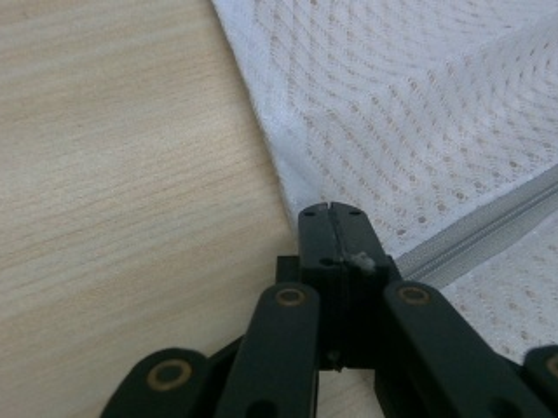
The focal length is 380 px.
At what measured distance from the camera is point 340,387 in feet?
0.30

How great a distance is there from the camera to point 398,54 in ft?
0.42

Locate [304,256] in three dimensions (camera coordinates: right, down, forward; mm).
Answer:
(5, 10, 77)

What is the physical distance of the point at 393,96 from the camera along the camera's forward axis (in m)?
0.12

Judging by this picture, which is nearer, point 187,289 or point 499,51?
point 187,289

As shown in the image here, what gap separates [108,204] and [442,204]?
0.10 m

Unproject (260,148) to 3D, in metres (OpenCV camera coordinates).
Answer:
(-0.005, -0.018, 0.117)

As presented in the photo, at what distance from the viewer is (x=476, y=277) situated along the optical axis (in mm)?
114

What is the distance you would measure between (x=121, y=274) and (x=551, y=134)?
156 mm

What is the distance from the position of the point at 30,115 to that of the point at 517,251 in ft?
0.52

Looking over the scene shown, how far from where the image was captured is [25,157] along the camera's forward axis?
0.340 feet

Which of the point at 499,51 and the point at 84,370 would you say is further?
the point at 499,51

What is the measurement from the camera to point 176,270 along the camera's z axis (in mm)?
106

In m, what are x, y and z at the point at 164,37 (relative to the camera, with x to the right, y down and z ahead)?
(-0.034, -0.052, 0.116)

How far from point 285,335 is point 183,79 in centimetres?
8.6

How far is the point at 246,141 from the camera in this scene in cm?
11.6

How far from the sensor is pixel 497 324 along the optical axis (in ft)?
0.32

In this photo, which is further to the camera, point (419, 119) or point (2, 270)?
point (419, 119)

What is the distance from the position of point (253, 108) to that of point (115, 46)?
44 mm

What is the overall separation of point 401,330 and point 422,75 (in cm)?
9.7

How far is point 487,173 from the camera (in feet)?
0.42
